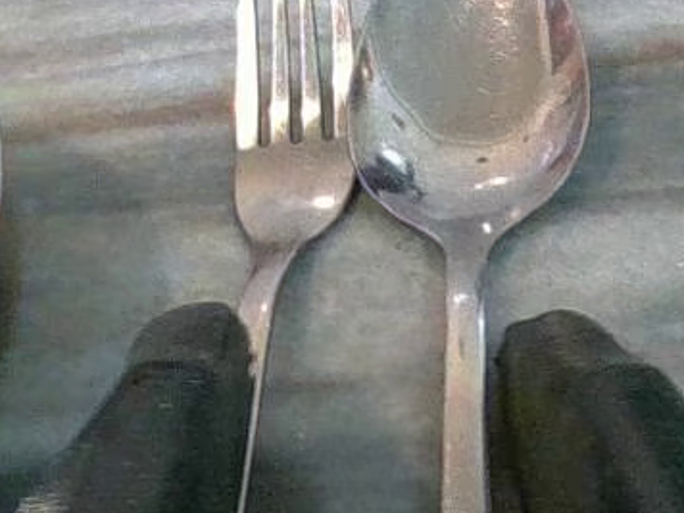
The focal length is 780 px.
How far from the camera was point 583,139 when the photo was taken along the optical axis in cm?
12.4

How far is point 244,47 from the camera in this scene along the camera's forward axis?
15.2 centimetres

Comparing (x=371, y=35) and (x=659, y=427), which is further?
(x=371, y=35)

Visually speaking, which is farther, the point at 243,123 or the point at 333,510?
the point at 243,123

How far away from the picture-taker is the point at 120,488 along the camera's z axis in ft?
0.204

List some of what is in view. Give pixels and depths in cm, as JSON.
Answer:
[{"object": "spoon", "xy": [467, 64], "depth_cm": 13.1}, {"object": "fork", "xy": [277, 118], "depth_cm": 13.5}]

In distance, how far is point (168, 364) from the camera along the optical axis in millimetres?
83

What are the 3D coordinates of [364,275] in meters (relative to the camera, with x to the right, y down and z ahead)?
(0.003, 0.003, 0.119)

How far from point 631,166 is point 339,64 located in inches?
2.04

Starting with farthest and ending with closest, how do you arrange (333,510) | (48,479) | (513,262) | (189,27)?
(189,27) > (513,262) > (333,510) > (48,479)

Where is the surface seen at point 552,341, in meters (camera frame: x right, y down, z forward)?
(0.024, 0.010, 0.090)

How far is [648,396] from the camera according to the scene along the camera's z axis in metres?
0.075

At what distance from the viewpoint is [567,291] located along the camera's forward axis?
11.0cm

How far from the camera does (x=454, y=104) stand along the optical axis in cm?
12.8

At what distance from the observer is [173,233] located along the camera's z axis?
0.126 m

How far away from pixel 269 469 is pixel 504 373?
3.2 cm
